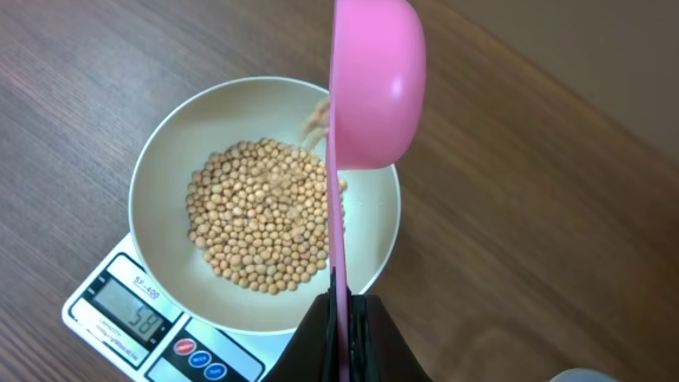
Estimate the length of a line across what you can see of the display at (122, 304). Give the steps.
Actual size ~ 4.9 cm
Endpoints: (103, 288), (154, 330)
Apparent size = sqrt((154 - 103)**2 + (330 - 288)**2) = 66 px
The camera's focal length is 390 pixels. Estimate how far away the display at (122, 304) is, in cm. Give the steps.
Distance = focal length * actual size / apparent size = 390 * 4.9 / 66 = 29.0 cm
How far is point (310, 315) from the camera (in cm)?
7.9
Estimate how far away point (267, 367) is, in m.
0.28
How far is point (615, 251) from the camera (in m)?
0.39
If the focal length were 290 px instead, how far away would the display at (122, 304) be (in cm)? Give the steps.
Distance = focal length * actual size / apparent size = 290 * 4.9 / 66 = 21.5 cm
